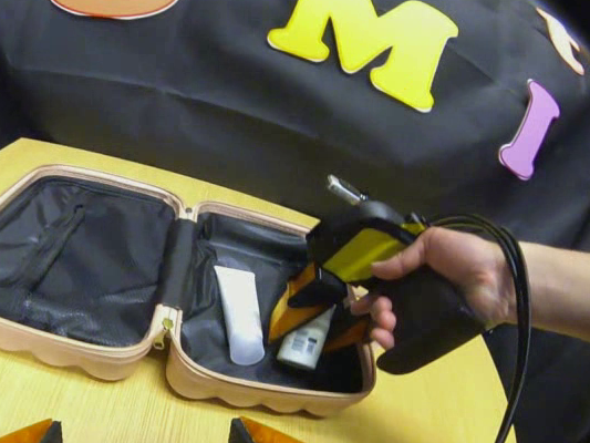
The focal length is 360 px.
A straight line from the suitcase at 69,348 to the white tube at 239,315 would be 0.187 m long.
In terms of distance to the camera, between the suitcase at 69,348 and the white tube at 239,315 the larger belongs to the white tube.
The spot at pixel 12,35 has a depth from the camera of 0.418 m.
